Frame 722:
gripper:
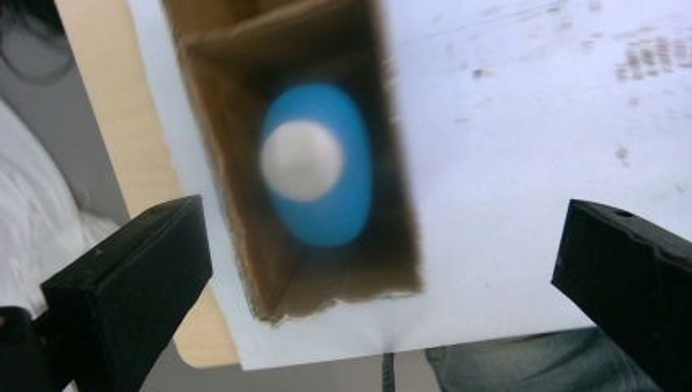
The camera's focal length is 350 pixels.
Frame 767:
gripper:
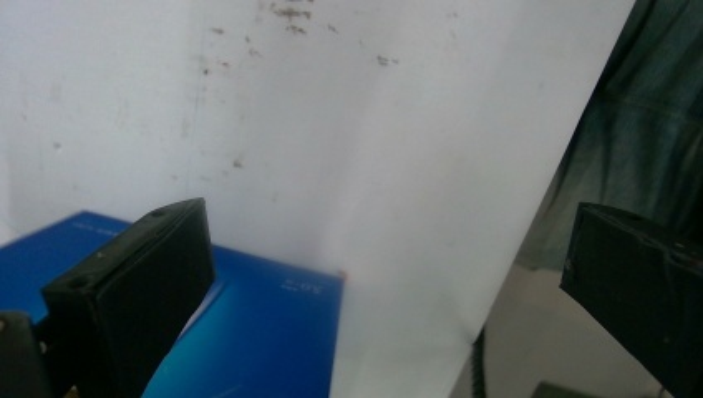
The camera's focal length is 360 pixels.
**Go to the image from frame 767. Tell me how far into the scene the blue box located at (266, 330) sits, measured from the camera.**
Roughly 24.7 cm from the viewpoint.

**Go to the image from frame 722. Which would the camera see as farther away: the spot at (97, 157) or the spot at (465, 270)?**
The spot at (97, 157) lies farther out.

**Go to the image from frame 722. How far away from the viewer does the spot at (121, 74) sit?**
The spot at (121, 74) sits about 36.0 cm away.

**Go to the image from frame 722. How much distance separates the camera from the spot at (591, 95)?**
It's 29.8 cm away.

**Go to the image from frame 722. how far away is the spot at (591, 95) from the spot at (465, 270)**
Approximately 18.8 cm.

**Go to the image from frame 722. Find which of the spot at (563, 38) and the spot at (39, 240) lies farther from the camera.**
Farther: the spot at (39, 240)

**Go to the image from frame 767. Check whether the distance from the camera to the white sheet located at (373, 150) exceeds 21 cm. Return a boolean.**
true

